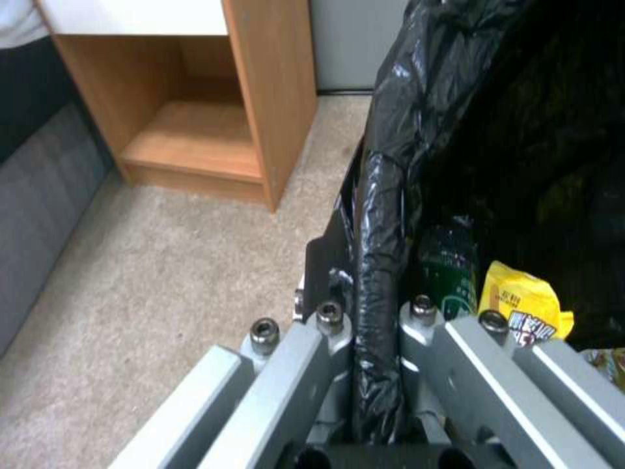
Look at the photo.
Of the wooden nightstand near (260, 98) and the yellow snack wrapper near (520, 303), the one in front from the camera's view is the yellow snack wrapper.
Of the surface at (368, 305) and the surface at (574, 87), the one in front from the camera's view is the surface at (368, 305).
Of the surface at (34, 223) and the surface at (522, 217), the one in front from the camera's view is the surface at (522, 217).
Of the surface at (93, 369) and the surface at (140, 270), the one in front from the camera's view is the surface at (93, 369).
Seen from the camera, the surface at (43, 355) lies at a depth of 0.511 meters.
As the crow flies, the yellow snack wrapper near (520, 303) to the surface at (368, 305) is 0.209 meters.
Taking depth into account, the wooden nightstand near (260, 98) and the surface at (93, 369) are 0.429 meters apart.
